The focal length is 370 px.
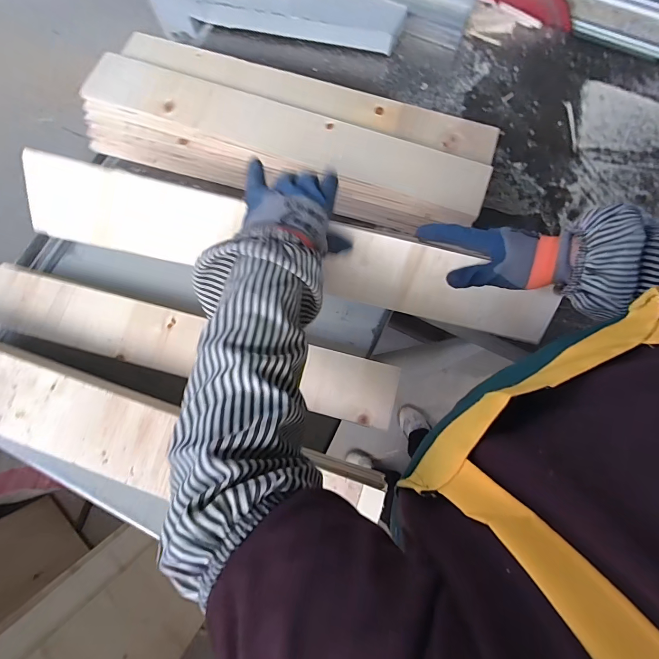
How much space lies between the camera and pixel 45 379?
0.46 meters

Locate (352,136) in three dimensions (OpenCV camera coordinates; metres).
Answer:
(0.035, -0.300, 0.568)

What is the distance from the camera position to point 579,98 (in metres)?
0.68

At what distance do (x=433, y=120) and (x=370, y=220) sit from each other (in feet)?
0.63

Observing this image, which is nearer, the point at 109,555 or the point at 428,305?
the point at 428,305

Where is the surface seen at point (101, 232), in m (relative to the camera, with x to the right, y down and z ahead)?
(-0.289, -0.123, 0.463)

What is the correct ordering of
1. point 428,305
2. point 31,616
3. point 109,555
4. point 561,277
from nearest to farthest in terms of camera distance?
point 561,277, point 428,305, point 31,616, point 109,555

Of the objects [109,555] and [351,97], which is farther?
[109,555]

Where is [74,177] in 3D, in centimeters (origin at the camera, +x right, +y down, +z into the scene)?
(-29.7, -17.7, 42.6)

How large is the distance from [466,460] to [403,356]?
49.3 cm

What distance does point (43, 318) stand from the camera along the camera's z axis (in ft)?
1.81

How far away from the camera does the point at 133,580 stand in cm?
104.4

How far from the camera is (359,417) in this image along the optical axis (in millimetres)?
521

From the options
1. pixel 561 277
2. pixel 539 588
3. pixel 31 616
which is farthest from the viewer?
pixel 31 616

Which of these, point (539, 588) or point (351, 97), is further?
point (351, 97)

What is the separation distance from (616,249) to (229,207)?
0.42 meters

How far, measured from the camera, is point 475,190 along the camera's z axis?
21.67 inches

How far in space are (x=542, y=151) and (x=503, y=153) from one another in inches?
2.82

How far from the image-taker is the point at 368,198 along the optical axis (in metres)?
0.59

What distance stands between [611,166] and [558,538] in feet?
2.44

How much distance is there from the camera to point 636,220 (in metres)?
0.36

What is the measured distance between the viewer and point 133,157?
669mm

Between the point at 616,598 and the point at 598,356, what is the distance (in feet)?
0.56
